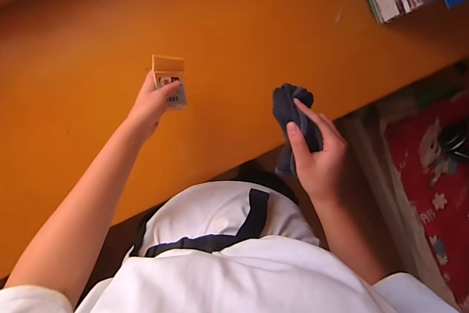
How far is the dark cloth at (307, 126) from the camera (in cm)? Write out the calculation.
Opposite edges: (288, 83), (293, 177)
True size ~ 12.7 cm
Size in pixels = sqrt((293 - 288)**2 + (177 - 83)**2) = 94 px
Focal length ~ 300 px
Distance = focal length * true size / size in pixels = 300 * 12.7 / 94 = 40.5 cm
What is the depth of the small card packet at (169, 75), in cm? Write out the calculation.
Opposite edges: (166, 56), (170, 108)
True size ~ 9.0 cm
Size in pixels = sqrt((170 - 166)**2 + (108 - 56)**2) = 52 px
Distance = focal length * true size / size in pixels = 300 * 9.0 / 52 = 51.9 cm
